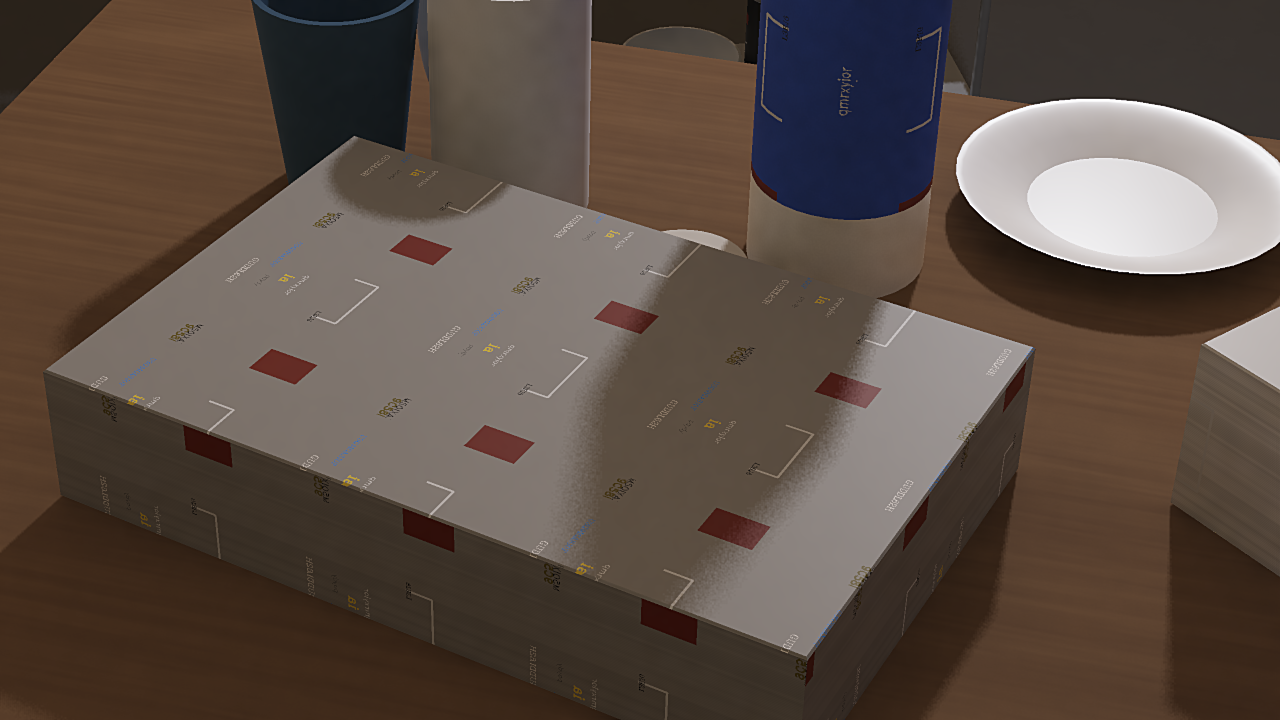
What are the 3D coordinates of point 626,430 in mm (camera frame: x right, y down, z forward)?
(-5, 24, 828)

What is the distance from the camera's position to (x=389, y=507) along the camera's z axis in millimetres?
795

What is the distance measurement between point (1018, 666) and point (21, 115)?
550 millimetres

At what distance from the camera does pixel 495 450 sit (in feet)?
2.681

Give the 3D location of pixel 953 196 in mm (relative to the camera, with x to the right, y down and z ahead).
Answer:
(140, -73, 1072)

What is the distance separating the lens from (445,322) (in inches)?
34.62

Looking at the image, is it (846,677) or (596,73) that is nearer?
(846,677)

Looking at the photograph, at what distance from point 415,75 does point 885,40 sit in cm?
29.9

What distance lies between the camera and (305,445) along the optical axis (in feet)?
2.680

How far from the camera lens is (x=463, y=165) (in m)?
1.018

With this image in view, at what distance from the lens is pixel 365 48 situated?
998 millimetres

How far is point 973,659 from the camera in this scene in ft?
2.697

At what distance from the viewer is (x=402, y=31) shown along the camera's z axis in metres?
1.007

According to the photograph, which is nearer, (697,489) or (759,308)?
(697,489)

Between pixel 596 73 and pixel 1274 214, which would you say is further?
pixel 596 73

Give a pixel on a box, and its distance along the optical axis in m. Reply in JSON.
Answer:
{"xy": [549, 438], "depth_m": 0.824}

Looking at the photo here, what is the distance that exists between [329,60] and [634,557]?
1.047 ft

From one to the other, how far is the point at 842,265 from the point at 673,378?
16.0cm
